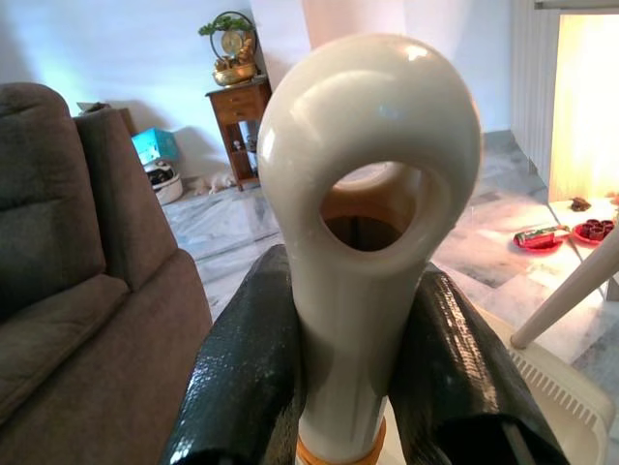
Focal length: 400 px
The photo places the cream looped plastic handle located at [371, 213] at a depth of 6.7 cm.
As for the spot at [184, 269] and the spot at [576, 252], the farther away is the spot at [576, 252].
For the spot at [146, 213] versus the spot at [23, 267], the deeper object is the spot at [146, 213].
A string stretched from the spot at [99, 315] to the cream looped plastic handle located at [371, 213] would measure 84.1 cm.
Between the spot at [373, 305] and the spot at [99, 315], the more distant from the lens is the spot at [99, 315].
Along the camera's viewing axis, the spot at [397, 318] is 6.6 cm out.
